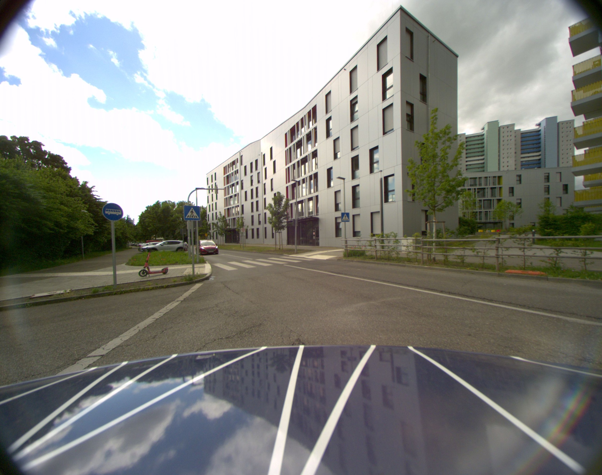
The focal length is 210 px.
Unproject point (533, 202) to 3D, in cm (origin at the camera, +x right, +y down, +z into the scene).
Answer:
(5364, -867, 4895)

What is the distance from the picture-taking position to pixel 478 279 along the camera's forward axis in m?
7.10

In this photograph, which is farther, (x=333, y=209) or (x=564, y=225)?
(x=333, y=209)

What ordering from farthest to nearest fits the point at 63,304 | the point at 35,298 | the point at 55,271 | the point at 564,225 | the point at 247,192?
1. the point at 247,192
2. the point at 564,225
3. the point at 55,271
4. the point at 35,298
5. the point at 63,304

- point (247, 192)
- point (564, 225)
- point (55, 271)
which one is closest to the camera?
point (55, 271)

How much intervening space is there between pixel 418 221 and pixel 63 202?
25.8 m

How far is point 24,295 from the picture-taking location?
7.03 m

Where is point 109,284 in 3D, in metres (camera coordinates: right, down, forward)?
(-7.51, 1.75, 8.22)

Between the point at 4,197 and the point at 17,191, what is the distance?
1409mm

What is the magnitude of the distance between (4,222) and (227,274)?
12.5 m

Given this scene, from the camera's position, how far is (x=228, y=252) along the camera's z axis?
26.4 m

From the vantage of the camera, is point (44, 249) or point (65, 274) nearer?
point (65, 274)

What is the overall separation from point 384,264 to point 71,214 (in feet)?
63.9

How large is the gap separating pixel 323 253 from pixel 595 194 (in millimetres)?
23882

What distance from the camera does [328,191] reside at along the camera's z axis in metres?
23.9

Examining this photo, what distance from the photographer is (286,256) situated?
17443 millimetres

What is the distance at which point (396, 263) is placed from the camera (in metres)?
10.4

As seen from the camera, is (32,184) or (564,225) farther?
(564,225)

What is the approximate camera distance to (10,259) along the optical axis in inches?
464

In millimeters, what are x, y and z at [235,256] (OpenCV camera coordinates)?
(-6251, 1589, 19729)

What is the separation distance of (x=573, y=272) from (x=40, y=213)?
23.7 metres

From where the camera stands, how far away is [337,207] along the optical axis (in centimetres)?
2313

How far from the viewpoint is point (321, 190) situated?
81.8 feet
